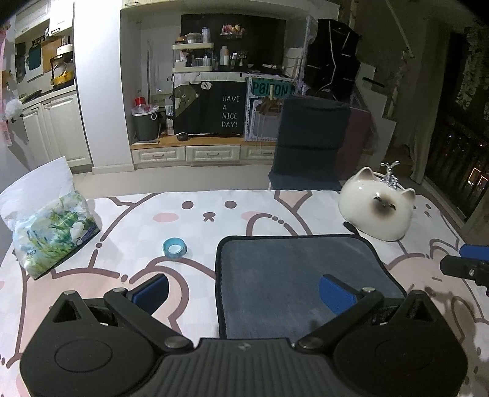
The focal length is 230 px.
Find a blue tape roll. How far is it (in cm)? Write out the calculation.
Location: (174, 248)
Endpoints: (162, 250), (186, 245)
Size in pixels = sqrt((186 - 162)^2 + (250 - 245)^2) = 25 px
Physical size ≈ 4.1 cm
Distance = focal length * physical size / size in pixels = 230 * 4.1 / 25 = 37.7 cm
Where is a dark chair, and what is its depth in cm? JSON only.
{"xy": [308, 143], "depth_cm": 109.7}
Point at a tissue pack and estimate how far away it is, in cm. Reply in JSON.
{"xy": [52, 235], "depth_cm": 29.7}
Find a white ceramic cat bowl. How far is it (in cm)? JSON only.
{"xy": [379, 207], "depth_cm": 39.5}
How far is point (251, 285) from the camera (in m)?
0.324
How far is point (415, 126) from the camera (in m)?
2.123
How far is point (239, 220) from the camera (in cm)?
43.8
